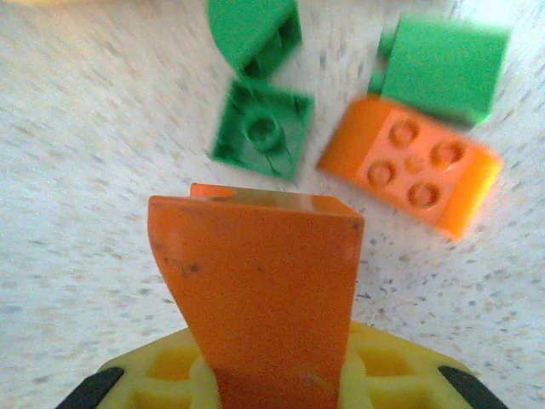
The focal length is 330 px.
In the frame, the blurred green brick at x=438, y=69 relative to the upturned green brick at x=261, y=129 is on the right.
Moving the four-stud orange brick at x=410, y=164 over to the upturned green brick at x=261, y=129 requires a horizontal shift in the frame to the left.
Vertical direction of the blurred green brick at x=438, y=69 from the four-stud orange brick at x=410, y=164 in the frame: up
